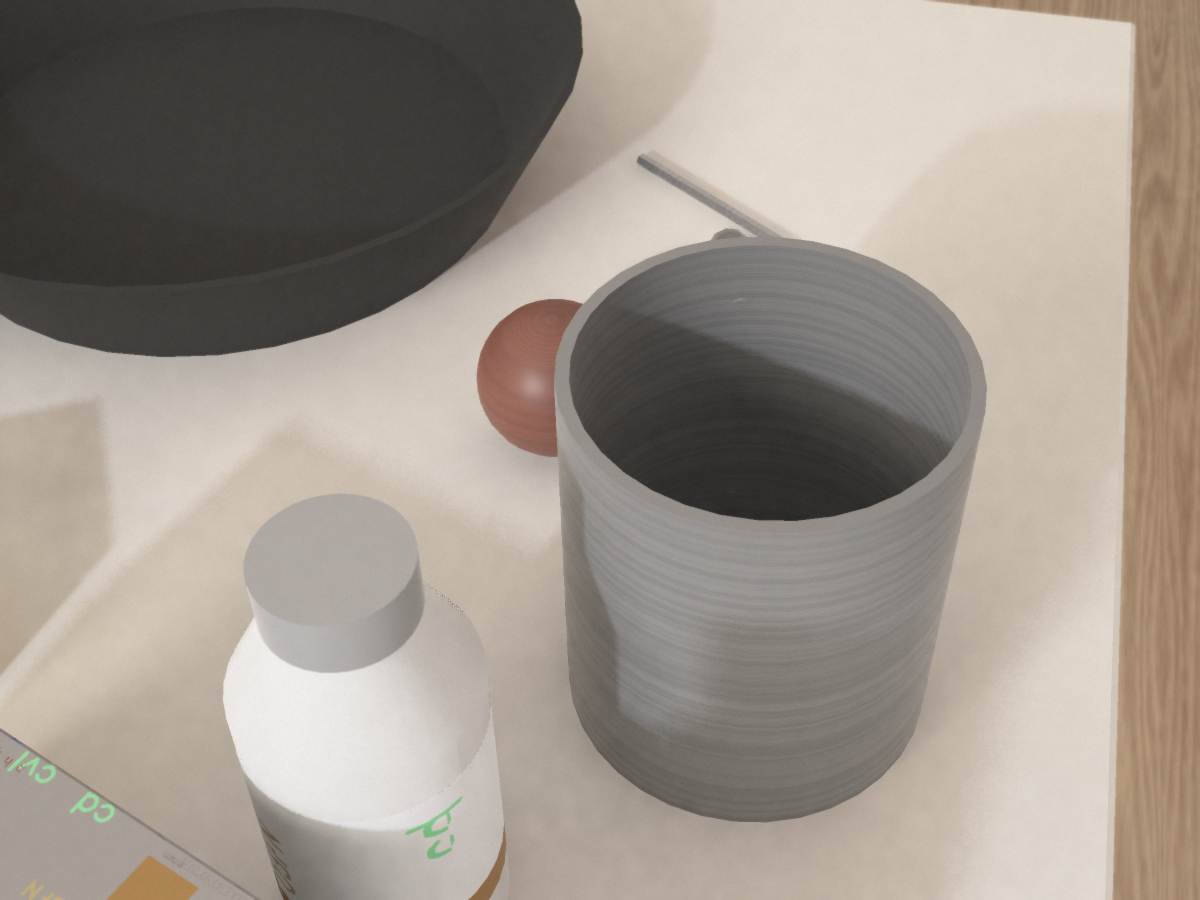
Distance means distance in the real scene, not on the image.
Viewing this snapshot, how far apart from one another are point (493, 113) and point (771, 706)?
28.8 centimetres

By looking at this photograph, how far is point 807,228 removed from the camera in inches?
20.53

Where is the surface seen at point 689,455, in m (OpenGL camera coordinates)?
(0.022, -0.001, -0.403)

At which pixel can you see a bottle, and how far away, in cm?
(363, 714), 28.5 cm

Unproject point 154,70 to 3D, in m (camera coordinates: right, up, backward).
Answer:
(-0.159, 0.136, -0.584)

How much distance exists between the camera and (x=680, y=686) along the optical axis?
341 mm

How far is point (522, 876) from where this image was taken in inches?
14.30

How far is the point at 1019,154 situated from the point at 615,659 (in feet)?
0.918

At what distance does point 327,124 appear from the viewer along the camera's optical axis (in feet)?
1.833

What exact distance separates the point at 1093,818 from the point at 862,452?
0.098 meters

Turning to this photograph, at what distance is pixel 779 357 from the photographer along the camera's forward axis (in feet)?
1.251

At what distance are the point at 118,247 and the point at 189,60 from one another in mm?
106

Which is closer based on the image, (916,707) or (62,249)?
(916,707)

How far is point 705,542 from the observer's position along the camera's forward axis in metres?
0.306

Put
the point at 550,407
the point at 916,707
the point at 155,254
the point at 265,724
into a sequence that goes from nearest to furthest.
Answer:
the point at 265,724, the point at 916,707, the point at 550,407, the point at 155,254

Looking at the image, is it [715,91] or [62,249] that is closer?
[62,249]

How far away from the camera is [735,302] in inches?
14.56

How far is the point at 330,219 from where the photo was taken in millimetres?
522
